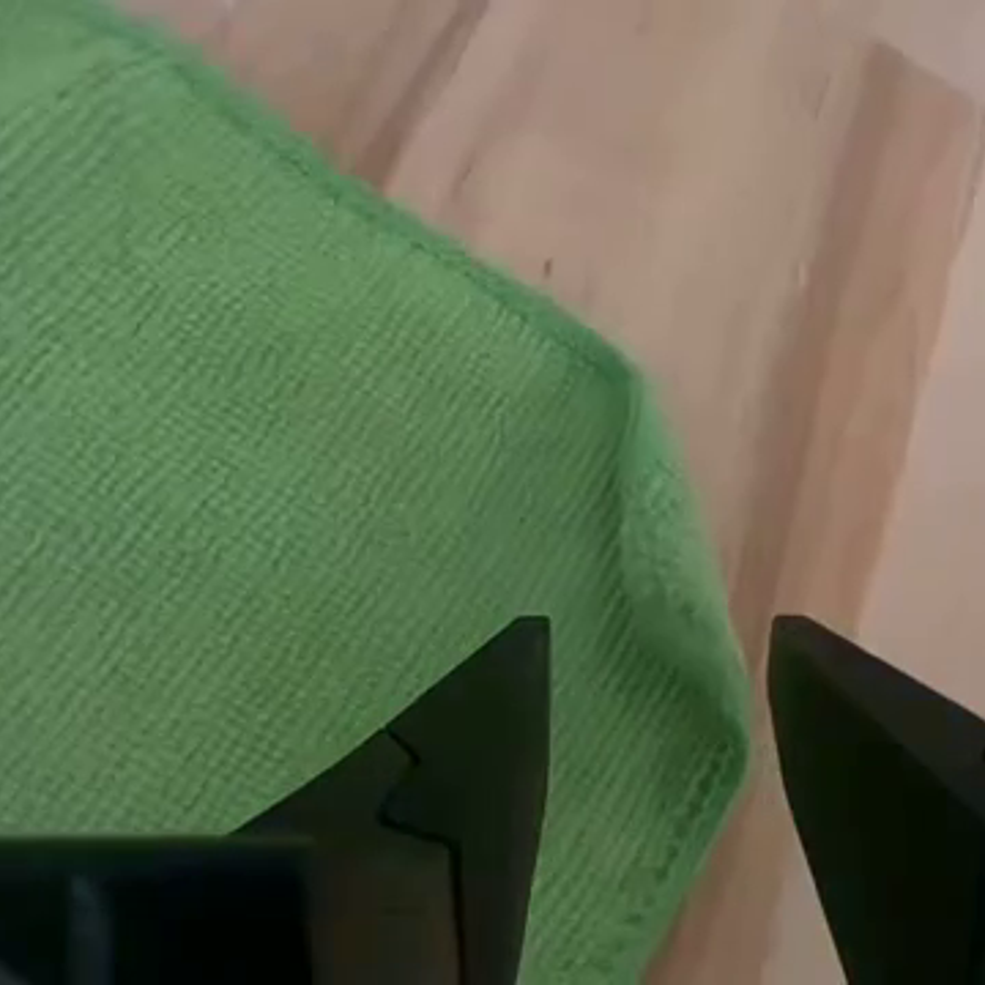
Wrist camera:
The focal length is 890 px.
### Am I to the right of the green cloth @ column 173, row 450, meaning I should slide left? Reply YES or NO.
YES.

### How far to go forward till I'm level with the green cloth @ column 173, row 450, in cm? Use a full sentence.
In the pointing direction, the distance still to close between the jaws and the green cloth @ column 173, row 450 is 1.8cm.

